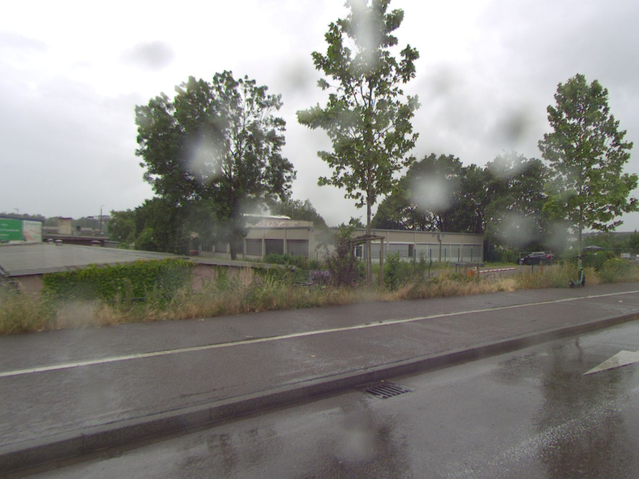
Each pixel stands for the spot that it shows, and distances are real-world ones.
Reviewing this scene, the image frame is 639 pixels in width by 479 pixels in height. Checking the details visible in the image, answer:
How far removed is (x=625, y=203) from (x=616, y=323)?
495 inches

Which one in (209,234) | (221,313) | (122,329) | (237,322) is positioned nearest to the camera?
(122,329)

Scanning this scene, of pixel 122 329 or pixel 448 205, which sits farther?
pixel 448 205

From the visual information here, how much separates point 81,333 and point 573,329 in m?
8.33

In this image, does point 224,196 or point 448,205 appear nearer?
point 224,196

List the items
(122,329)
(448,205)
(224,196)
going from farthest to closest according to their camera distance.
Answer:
(448,205) → (224,196) → (122,329)

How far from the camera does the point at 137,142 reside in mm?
31237

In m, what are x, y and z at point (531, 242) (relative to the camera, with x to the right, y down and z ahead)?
(28.80, 0.44, 60.81)

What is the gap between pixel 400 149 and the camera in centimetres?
1261

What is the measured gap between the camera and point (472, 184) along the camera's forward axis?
68.0m

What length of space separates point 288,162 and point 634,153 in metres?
25.5

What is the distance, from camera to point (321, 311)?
29.9ft

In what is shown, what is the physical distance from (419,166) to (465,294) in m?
63.6

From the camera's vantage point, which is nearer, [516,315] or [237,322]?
[237,322]

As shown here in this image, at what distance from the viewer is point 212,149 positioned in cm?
3368

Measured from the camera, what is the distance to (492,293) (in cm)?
1305

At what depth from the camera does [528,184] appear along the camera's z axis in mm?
59611

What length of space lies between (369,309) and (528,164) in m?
59.5

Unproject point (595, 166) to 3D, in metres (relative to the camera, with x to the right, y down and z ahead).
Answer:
(12.46, -3.19, 19.97)

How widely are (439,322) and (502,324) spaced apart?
122 cm

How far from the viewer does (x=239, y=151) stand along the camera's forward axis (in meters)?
36.3

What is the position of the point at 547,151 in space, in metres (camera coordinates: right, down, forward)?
(10.07, -3.75, 19.71)

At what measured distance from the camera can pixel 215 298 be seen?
8842mm
